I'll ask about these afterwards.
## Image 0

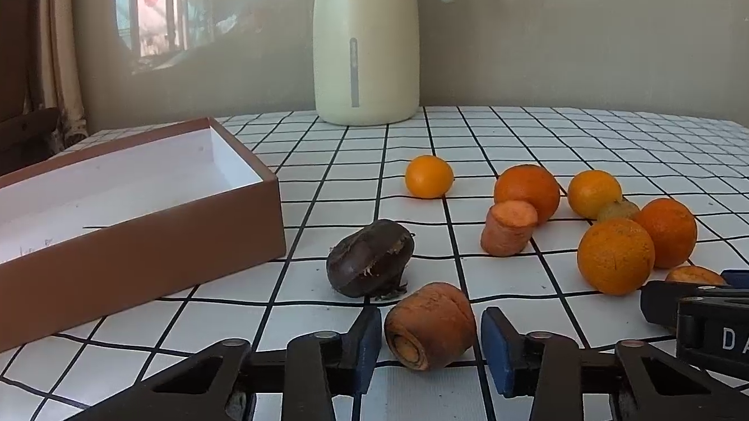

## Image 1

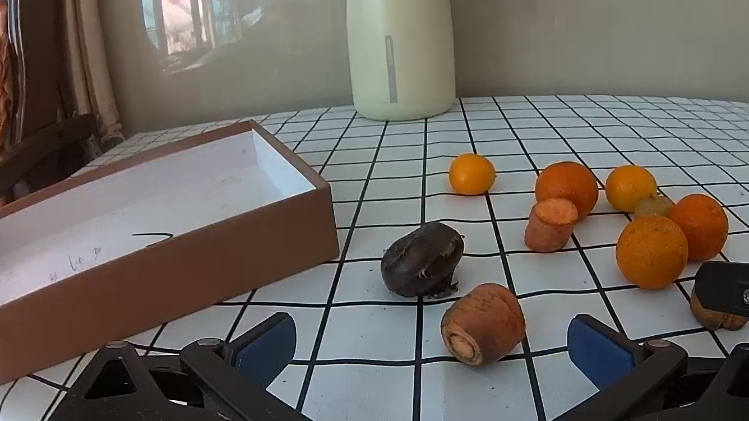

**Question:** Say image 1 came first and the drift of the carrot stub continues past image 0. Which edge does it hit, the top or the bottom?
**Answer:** the bottom

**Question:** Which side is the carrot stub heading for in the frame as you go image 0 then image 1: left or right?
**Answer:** right

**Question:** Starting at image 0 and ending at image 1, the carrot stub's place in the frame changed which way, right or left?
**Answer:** right

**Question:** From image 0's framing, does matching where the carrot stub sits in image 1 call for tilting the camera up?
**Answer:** no

